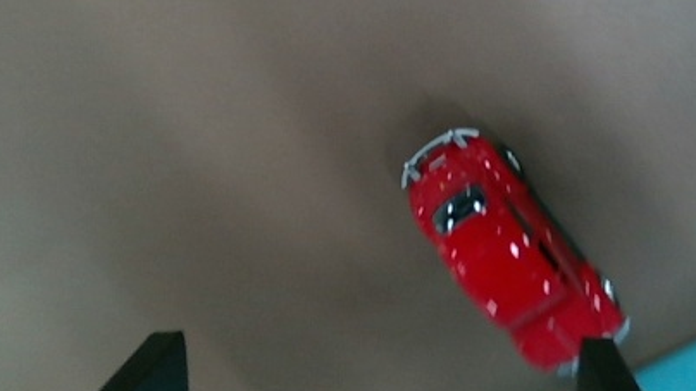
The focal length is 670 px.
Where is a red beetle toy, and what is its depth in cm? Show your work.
Position in the image: (484, 219)
Edge pixels: (463, 287), (552, 221)
Span in pixels = √((552 − 463)² + (287 − 221)²) = 111 px
True span ≈ 4.4 cm
Depth = focal length × true span / span in pixels = 670 × 4.4 / 111 = 26.6 cm
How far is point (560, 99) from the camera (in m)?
0.270
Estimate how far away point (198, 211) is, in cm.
30.4
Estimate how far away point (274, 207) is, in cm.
29.8
